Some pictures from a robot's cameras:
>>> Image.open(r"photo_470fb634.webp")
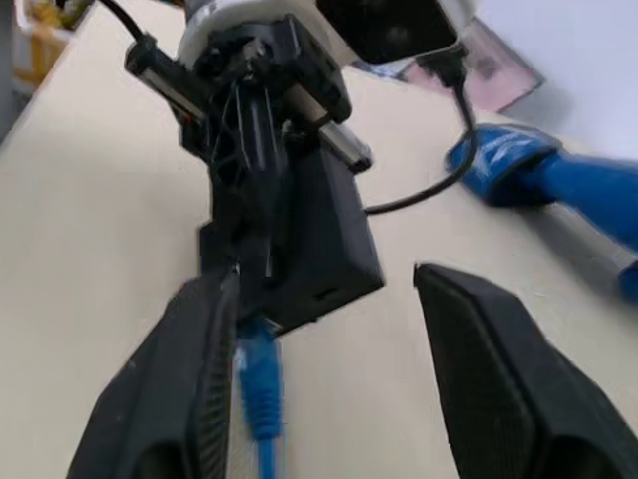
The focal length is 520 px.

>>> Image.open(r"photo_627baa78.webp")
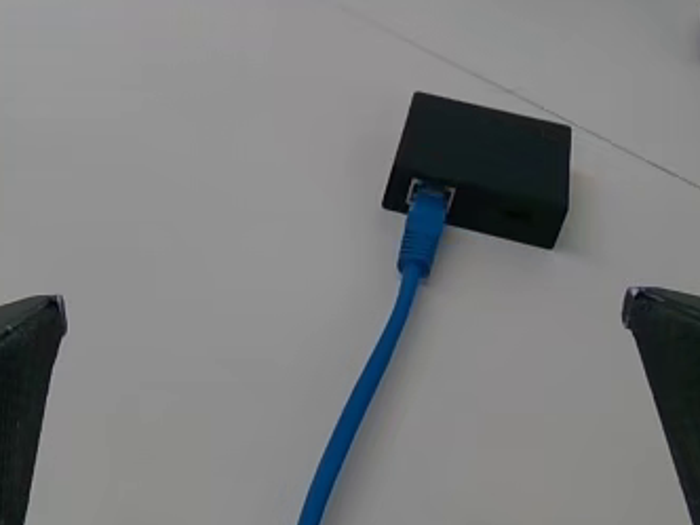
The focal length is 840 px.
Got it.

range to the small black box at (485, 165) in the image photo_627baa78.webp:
10.7 inches
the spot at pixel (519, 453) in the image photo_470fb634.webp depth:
2.5 inches
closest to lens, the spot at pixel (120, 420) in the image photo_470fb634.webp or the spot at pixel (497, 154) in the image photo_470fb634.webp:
The spot at pixel (120, 420) in the image photo_470fb634.webp
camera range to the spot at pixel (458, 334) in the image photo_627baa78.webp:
9.5 inches
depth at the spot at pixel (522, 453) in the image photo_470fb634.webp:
2.5 inches
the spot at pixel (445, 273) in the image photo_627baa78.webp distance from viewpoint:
10.2 inches
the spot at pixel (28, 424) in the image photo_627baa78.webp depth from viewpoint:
3.4 inches
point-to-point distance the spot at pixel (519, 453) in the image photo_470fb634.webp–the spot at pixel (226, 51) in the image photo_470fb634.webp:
6.7 inches
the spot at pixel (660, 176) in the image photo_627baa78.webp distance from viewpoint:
12.3 inches
